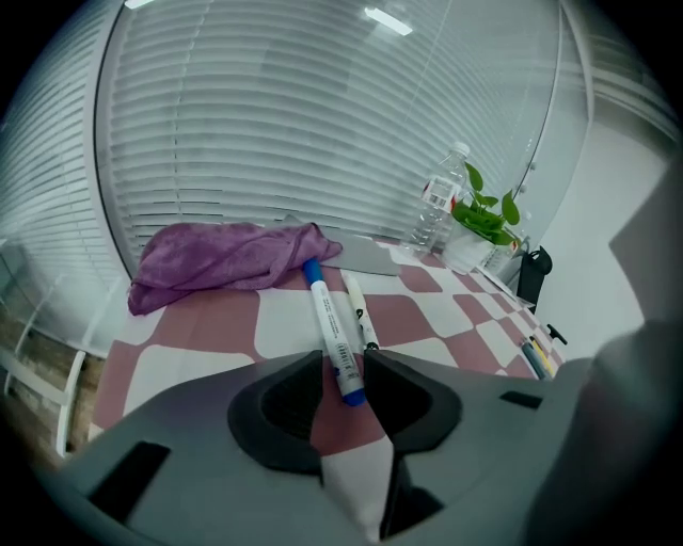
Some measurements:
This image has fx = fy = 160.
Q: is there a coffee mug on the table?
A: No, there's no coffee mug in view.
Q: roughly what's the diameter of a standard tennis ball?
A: about 6.7 cm
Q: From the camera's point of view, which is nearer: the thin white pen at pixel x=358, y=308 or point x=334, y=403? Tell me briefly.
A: Point x=334, y=403, I think.
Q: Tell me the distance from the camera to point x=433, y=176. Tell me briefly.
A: Around 22.7 cm.
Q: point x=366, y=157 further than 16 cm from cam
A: yes
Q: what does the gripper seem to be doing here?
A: It looks like it's lining up to pick up a marker from the table.
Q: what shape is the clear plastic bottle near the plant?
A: roughly cylindrical, narrowing at the top
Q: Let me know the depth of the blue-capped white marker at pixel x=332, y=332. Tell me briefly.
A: Estimated at 11.7 cm.
